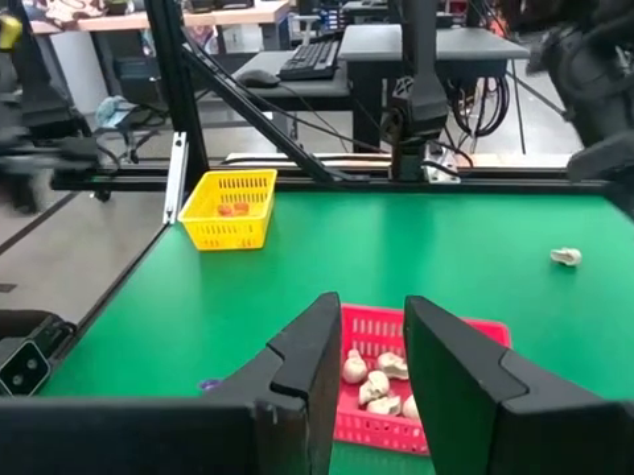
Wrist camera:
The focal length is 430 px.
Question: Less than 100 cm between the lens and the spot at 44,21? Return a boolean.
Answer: false

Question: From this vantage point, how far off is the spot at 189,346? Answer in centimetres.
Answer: approximately 43.8 cm

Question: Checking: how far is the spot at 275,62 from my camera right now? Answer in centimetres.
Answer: approximately 127.7 cm

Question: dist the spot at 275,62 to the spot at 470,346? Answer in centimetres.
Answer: approximately 132.7 cm

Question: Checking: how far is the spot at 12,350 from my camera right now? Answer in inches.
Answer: approximately 14.9 in

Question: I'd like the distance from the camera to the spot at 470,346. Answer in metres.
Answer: approximately 0.073 m

